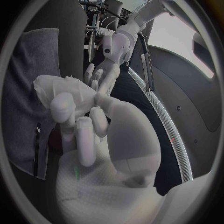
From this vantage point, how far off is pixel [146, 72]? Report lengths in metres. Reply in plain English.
Pixel [146, 72] is at a depth of 0.62 metres.

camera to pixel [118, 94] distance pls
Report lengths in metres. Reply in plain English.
From the lens, pixel [118, 94] is about 1.52 metres away.

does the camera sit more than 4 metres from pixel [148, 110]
No.

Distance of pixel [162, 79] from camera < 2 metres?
Yes.

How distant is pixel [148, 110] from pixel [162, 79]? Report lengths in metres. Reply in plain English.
Taking depth into account, pixel [162, 79] and pixel [148, 110] are 0.78 metres apart.

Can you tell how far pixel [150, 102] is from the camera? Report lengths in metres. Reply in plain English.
From the lens, pixel [150, 102] is about 1.73 metres away.

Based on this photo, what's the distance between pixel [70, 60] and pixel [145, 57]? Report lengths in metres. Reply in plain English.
A string stretched from pixel [70, 60] to pixel [145, 57] would measure 0.73 metres.

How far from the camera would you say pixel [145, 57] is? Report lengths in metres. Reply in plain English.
Relative to the camera, pixel [145, 57] sits at a depth of 0.54 metres.

